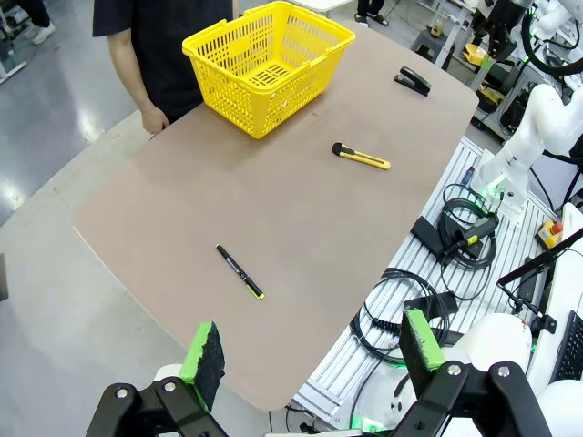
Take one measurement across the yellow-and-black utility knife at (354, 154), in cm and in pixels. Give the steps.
Real size ≈ 14.4 cm
Opposite edges: (332, 146), (388, 168)
Apparent size = √((388 − 332)² + (168 − 146)²) = 60 px
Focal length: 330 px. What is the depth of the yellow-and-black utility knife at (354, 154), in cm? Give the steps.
Depth = focal length × real size ÷ apparent size = 330 × 14.4 ÷ 60 = 79.2 cm
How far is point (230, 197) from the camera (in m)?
0.68
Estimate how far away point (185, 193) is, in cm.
67.1
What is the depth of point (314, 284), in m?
0.62
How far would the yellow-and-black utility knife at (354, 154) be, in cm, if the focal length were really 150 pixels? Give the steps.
Depth = focal length × real size ÷ apparent size = 150 × 14.4 ÷ 60 = 36.0 cm
